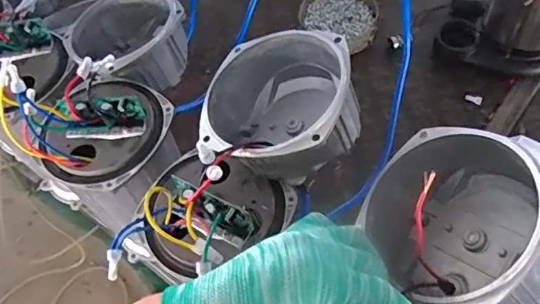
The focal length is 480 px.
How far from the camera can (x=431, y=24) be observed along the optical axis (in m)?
0.856

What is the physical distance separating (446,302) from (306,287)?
0.335 feet

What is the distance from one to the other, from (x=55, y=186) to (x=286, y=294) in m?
0.582

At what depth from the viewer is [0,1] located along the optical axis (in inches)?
25.54

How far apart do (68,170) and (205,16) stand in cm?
55.5

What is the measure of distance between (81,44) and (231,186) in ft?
0.972

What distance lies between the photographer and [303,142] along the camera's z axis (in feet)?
1.223

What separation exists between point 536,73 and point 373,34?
26.9 centimetres

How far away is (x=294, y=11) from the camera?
2.873 ft

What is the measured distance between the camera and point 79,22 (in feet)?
1.932

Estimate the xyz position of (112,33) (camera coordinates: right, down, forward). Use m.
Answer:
(-0.204, -0.153, 0.628)

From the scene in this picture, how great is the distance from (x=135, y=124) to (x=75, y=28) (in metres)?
0.176

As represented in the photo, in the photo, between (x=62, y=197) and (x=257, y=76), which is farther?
(x=62, y=197)

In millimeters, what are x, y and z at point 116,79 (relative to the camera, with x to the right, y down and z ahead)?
(-171, -81, 543)

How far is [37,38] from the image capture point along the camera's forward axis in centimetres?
57.8

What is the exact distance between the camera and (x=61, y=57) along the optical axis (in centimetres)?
59.0

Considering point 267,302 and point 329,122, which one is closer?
point 267,302

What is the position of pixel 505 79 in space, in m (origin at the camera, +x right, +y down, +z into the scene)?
(0.387, -0.119, 0.773)

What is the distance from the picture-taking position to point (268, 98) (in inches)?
19.58

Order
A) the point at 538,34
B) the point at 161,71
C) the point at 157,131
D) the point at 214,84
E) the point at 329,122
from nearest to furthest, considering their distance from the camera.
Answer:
the point at 329,122 → the point at 214,84 → the point at 157,131 → the point at 161,71 → the point at 538,34

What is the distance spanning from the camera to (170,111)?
1.708 feet

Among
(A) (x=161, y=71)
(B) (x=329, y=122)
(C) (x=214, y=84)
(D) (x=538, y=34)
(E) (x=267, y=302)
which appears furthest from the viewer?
(D) (x=538, y=34)

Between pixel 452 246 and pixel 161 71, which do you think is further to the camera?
pixel 161 71
